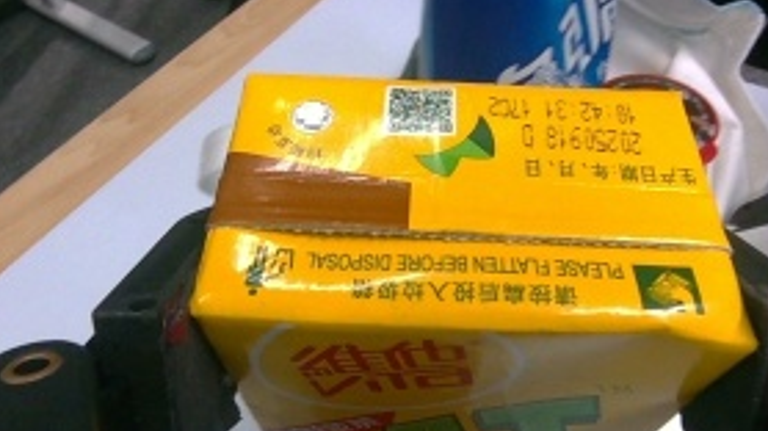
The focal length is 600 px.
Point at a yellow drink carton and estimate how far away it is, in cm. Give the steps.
Position in the image: (451, 308)
Edge pixels: (195, 285), (744, 308)
Size in the image = √((744 - 195)² + (308 - 285)²) = 549 px
Physical size ≈ 6.6 cm
Depth = focal length × physical size / size in the image = 600 × 6.6 / 549 = 7.2 cm
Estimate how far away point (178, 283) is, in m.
0.074
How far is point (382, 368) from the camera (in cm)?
8.0
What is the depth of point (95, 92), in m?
1.415
